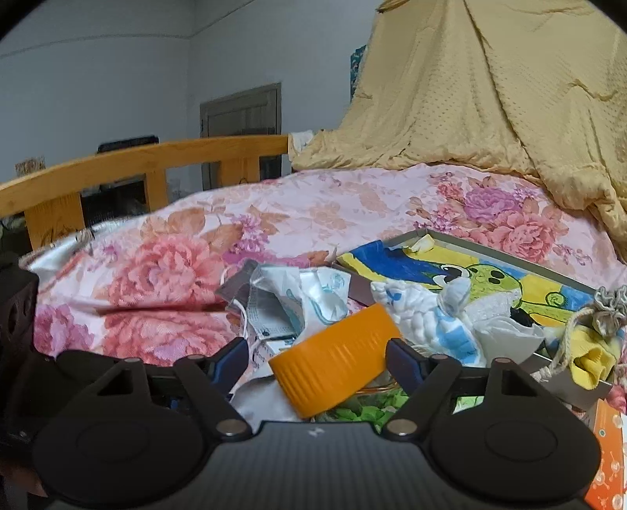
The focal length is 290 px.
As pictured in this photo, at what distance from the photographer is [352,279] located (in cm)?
34.4

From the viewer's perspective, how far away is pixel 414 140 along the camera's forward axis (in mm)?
727

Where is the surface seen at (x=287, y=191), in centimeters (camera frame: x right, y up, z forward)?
(-5.2, 14.0, 48.7)

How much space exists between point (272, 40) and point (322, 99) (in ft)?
1.975

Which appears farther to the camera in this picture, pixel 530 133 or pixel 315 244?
pixel 530 133

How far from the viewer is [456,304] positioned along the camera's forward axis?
215mm

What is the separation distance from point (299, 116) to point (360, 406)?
158.8 cm

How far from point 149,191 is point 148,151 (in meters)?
0.082

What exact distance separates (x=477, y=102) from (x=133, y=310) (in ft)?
3.166

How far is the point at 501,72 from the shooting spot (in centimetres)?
62.0

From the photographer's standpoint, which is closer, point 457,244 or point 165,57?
point 457,244

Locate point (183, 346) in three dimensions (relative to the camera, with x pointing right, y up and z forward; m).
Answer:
(-0.116, -0.064, 0.228)

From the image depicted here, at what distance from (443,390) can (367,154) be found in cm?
80.3

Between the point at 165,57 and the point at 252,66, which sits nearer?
the point at 252,66

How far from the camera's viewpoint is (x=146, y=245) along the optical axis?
316mm

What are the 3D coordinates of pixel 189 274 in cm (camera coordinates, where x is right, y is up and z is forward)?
(-14.0, -0.2, 29.9)

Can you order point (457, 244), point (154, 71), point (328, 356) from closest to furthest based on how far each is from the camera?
point (328, 356) → point (457, 244) → point (154, 71)

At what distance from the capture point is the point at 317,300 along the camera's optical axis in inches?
7.75

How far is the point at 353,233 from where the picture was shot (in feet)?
1.590

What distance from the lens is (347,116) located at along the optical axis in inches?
40.45

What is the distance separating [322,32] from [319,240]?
1.411 metres

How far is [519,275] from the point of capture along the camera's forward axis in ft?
1.267

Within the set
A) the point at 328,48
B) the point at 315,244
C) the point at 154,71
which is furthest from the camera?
the point at 154,71
